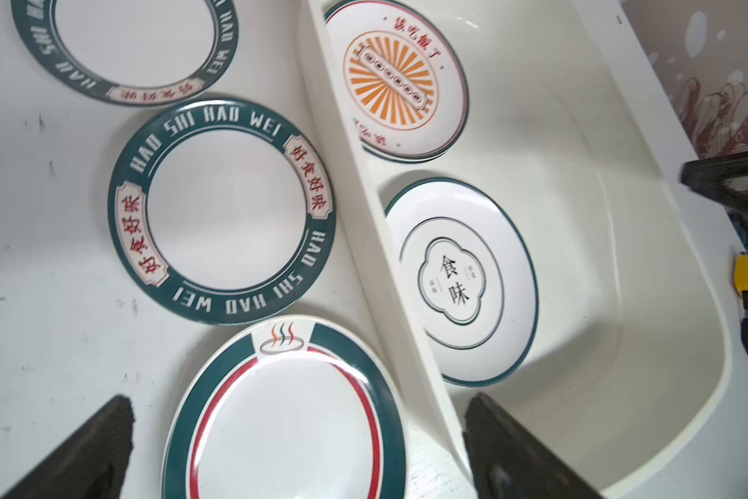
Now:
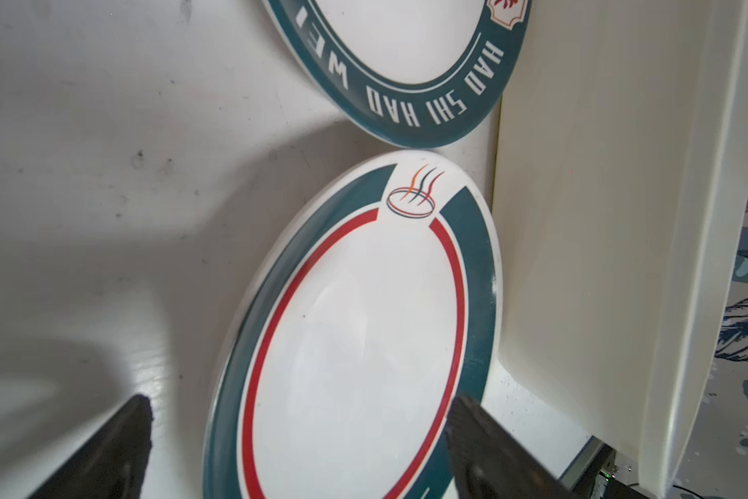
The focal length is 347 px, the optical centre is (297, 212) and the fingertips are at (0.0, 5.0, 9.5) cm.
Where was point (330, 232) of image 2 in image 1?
[218, 387]
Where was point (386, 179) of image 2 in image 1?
[250, 342]
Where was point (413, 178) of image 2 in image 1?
[272, 333]
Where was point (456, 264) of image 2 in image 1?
[339, 365]
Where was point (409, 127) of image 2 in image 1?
[258, 309]
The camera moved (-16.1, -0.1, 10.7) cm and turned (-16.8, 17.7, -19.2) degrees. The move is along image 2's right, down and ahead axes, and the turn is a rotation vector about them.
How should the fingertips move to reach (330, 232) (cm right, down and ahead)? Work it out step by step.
Match in image 1: (218, 387)
Lens distortion: small
Without the rotation = (218, 387) rotated by (16.8, -17.7, 19.2) degrees = (65, 235)
Shift in x = 65 - 330 = -265 px
Pixels from centre = 65 - 297 = -232 px
Depth = (focal length × move right - pixels from centre × move ahead) / shift = (347 × (-16.1) - (-232) × 10.7) / (-265) = (-5586.7 - (-2482.4)) / (-265) = -3104.3 / (-265) = 11.7 cm
Right of the camera = (x - centre x) × depth / focal length = (330 - 297) × 11.7 / 347 = 1.1 cm
Down from the camera = (y - centre y) × depth / focal length = (232 - 212) × 11.7 / 347 = 0.7 cm
Offset = (right, down, depth) - fingertips = (1.1, 0.7, 11.7) - (0.0, 5.0, 9.5) = (1.1, -4.3, 2.2) cm
Is that point where the fingertips would close? no
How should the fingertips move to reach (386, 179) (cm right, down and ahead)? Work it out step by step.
Match in image 1: (250, 342)
Lens distortion: small
Without the rotation = (250, 342) rotated by (16.8, -17.7, 19.2) degrees = (113, 202)
Shift in x = 113 - 386 = -273 px
Pixels from centre = 113 - 297 = -184 px
Depth = (focal length × move right - pixels from centre × move ahead) / shift = (347 × (-16.1) - (-184) × 10.7) / (-273) = (-5586.7 - (-1968.8)) / (-273) = -3617.9 / (-273) = 13.3 cm
Right of the camera = (x - centre x) × depth / focal length = (386 - 297) × 13.3 / 347 = 3.4 cm
Down from the camera = (y - centre y) × depth / focal length = (179 - 212) × 13.3 / 347 = -1.3 cm
Offset = (right, down, depth) - fingertips = (3.4, -1.3, 13.3) - (0.0, 5.0, 9.5) = (3.4, -6.3, 3.8) cm
Is that point where the fingertips would close? no
